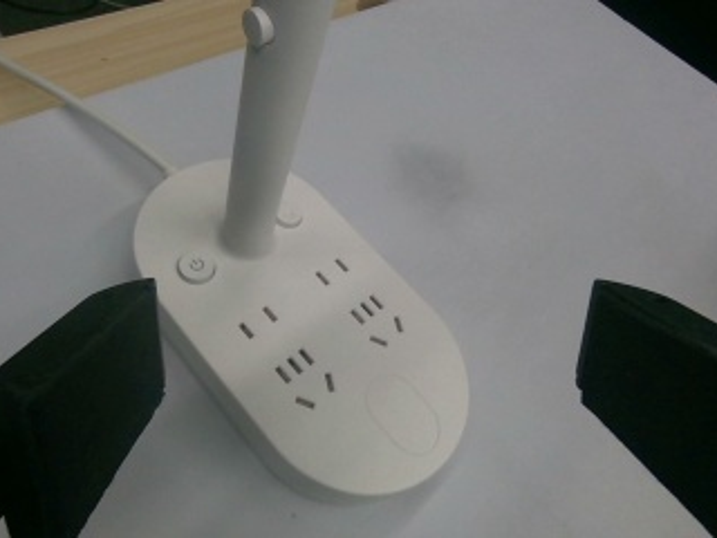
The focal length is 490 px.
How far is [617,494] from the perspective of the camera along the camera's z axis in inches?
9.77

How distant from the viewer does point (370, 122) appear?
0.336 meters

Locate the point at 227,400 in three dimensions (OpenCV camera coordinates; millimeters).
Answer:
(-53, 53, 192)

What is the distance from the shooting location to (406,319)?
22.5cm

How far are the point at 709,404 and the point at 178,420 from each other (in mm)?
188

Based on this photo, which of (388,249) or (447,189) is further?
(447,189)

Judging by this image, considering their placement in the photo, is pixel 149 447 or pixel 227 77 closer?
pixel 149 447

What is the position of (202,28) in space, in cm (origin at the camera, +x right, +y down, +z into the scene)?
(-12.1, -18.7, 36.8)

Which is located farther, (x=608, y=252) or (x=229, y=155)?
(x=608, y=252)

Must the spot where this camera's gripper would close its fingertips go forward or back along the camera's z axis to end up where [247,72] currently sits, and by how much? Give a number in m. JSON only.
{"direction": "forward", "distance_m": 0.030}

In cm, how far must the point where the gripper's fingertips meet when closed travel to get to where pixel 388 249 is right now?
17.2

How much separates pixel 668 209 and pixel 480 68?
0.597 ft

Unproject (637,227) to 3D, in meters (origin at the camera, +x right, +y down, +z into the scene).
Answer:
(0.198, -0.030, 0.360)

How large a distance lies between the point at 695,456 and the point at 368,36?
0.379m

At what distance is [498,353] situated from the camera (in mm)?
270

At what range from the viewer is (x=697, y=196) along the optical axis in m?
0.401

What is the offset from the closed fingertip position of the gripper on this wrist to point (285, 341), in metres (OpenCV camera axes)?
(-0.032, 0.023, 0.087)

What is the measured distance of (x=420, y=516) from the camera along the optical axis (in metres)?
0.214

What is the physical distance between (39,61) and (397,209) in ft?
0.841

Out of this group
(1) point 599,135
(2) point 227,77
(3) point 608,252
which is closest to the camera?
(2) point 227,77

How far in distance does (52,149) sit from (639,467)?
353 mm

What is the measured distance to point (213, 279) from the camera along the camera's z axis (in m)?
0.206

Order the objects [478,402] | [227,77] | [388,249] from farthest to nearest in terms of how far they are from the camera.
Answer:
[227,77], [388,249], [478,402]

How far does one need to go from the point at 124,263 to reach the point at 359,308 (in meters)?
0.117

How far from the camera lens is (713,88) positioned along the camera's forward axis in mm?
504

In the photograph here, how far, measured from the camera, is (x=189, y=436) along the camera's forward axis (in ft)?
0.661

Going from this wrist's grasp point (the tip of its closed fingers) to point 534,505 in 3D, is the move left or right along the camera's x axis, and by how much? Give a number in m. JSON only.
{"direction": "right", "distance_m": 0.080}
